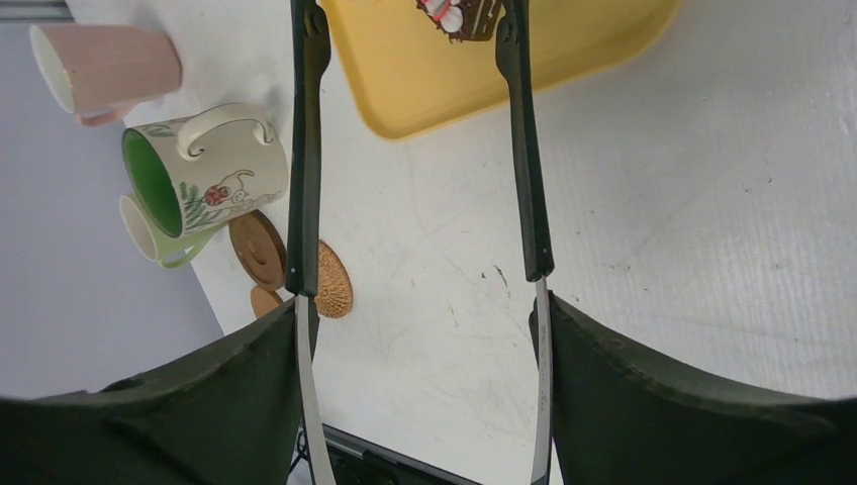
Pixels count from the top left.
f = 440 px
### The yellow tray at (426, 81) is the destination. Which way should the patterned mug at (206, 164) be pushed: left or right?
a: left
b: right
b

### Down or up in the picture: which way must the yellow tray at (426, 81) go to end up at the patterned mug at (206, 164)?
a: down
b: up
a

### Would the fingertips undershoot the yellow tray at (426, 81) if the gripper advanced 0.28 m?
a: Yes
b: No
b

